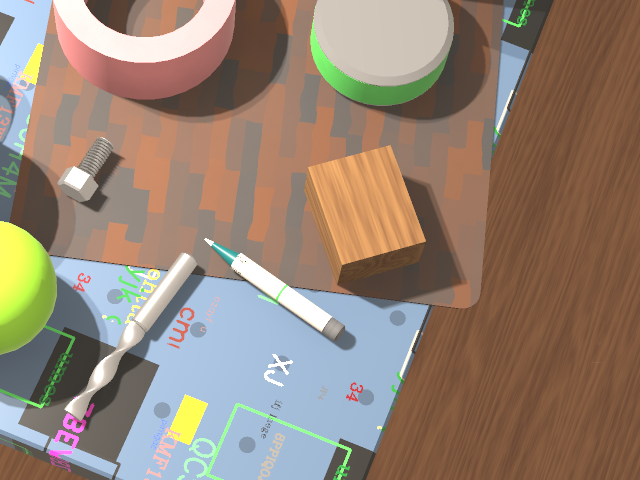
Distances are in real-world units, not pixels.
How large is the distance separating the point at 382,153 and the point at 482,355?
675 mm

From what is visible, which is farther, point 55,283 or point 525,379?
point 525,379

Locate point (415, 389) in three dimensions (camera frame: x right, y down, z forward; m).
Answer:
(0.090, 0.142, 1.621)

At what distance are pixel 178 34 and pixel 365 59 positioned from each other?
0.366 feet

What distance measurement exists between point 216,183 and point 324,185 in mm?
71

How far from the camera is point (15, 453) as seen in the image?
1569mm

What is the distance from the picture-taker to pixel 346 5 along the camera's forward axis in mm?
1027

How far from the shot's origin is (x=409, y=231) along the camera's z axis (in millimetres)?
978

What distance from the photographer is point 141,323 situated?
3.177 feet

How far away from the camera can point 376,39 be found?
1020mm

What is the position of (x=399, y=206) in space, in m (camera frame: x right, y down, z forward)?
(0.046, -0.019, 0.983)

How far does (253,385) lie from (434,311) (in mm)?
695

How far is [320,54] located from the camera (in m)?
1.026

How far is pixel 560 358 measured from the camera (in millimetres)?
1644

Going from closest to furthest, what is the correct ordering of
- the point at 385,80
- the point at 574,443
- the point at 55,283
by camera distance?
the point at 55,283 < the point at 385,80 < the point at 574,443

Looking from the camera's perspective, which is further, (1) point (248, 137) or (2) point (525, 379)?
(2) point (525, 379)

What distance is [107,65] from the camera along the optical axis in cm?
99.9
